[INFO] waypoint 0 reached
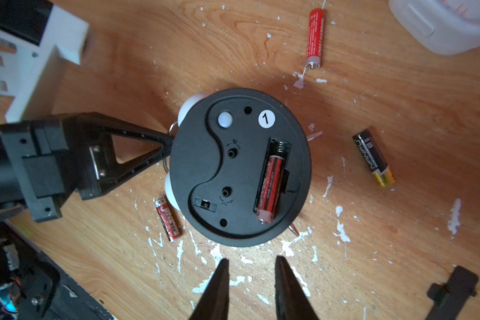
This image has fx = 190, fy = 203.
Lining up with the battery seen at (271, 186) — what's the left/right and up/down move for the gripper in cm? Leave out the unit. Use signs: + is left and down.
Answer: (-1.2, -1.0)
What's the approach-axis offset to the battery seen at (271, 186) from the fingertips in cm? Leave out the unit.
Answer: 5.4
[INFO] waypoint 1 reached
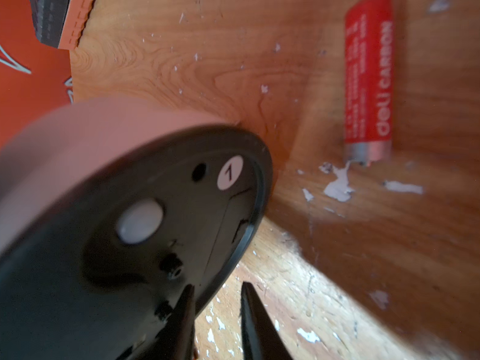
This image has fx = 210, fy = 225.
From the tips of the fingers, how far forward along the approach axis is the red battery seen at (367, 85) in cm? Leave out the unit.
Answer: 1.0
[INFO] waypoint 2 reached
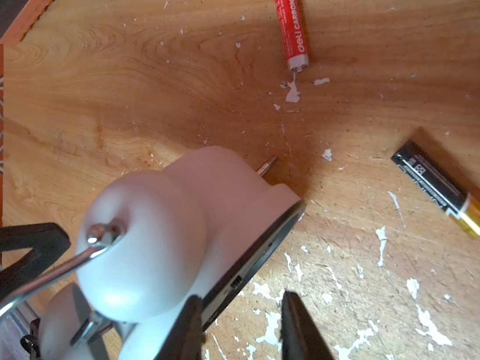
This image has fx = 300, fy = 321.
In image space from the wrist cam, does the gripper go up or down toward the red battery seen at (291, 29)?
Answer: up
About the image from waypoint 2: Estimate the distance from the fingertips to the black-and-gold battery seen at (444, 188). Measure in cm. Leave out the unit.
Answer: 10.8
